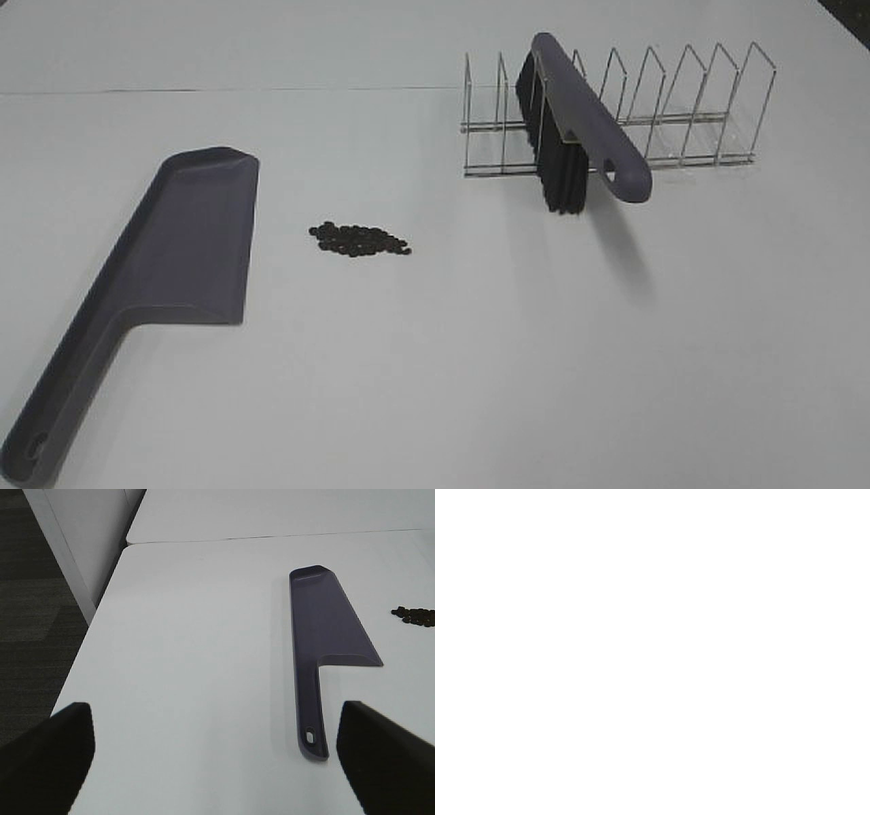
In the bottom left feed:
depth of the dustpan at (x=326, y=625) - 51.2 centimeters
depth of the spot at (x=394, y=681) - 43.6 centimeters
closer one (the spot at (x=241, y=570), the spot at (x=64, y=506)) - The spot at (x=64, y=506)
